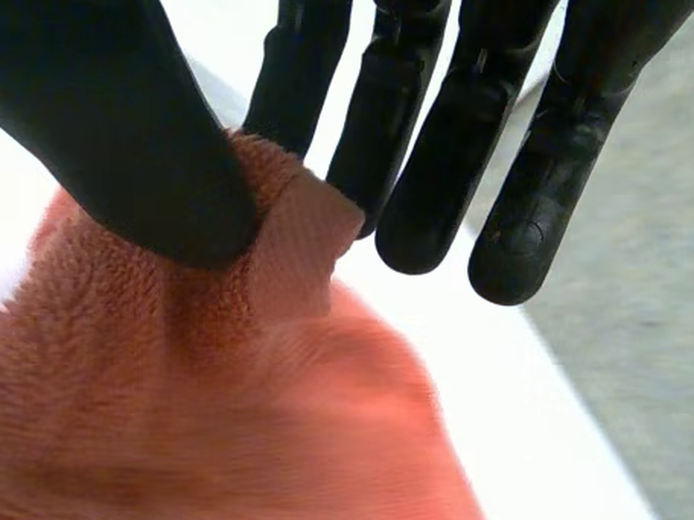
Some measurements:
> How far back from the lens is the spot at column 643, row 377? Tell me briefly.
About 598 mm from the camera.
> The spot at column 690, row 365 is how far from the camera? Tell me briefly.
Estimated at 575 mm.
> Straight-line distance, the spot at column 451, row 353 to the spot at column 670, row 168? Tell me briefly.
They're about 370 mm apart.
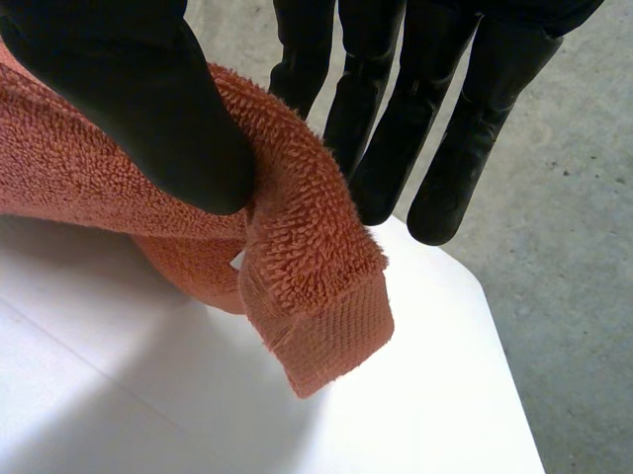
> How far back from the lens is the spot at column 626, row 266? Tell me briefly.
About 610 mm from the camera.
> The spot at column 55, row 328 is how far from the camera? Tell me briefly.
Estimated at 180 mm.
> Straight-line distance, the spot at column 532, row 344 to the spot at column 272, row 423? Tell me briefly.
They're about 638 mm apart.
